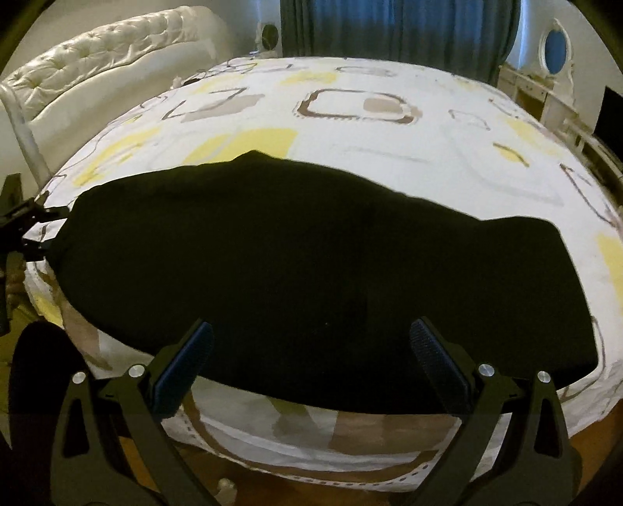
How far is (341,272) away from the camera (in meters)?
0.175

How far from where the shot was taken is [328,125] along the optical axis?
0.363 metres

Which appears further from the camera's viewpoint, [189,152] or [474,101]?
[474,101]

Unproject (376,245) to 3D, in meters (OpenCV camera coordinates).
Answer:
(0.052, -0.004, 0.188)

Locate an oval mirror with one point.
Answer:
[552,46]

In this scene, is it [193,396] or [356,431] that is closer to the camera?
[356,431]

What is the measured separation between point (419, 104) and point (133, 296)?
2.163ft

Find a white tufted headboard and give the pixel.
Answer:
(97, 70)

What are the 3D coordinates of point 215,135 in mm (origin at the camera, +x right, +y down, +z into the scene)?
(-176, -213, 378)

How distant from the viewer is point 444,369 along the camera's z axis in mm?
73

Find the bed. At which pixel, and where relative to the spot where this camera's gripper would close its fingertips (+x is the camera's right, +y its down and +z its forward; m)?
(389, 129), offset (0.131, -0.243, 0.224)

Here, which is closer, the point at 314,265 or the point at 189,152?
the point at 314,265

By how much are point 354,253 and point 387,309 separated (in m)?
0.051

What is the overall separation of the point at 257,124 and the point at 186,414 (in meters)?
0.445

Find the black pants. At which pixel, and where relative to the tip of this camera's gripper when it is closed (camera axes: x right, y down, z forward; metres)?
(311, 253), offset (-0.001, -0.035, 0.056)

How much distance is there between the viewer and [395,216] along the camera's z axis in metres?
0.202

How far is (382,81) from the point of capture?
629 mm

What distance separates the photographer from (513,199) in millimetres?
237

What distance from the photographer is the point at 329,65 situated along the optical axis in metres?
0.865

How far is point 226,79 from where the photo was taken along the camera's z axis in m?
0.785

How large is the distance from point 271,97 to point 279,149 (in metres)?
0.315
